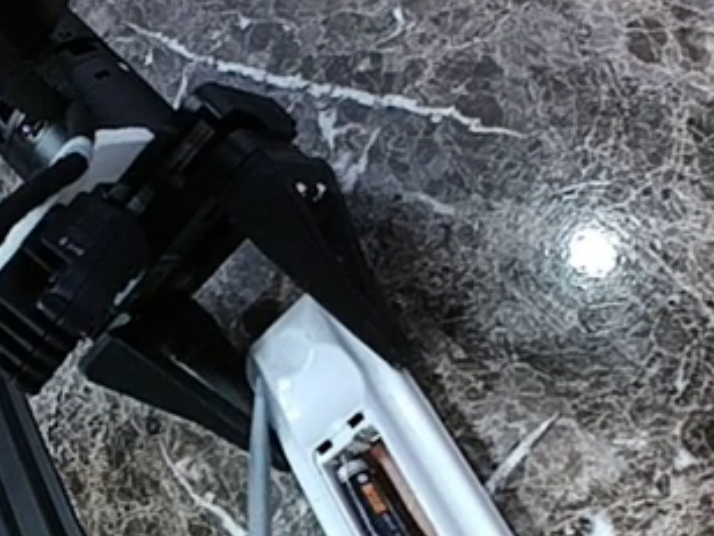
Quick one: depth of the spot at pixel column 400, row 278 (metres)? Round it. 0.27 metres
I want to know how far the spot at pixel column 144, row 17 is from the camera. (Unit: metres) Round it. 0.44 metres
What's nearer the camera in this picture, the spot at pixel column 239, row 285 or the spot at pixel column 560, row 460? the spot at pixel column 560, row 460
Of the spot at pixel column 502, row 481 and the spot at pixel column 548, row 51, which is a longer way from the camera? the spot at pixel column 548, row 51
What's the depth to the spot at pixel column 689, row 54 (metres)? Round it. 0.24 metres
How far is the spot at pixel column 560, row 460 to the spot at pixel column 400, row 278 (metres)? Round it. 0.09 metres
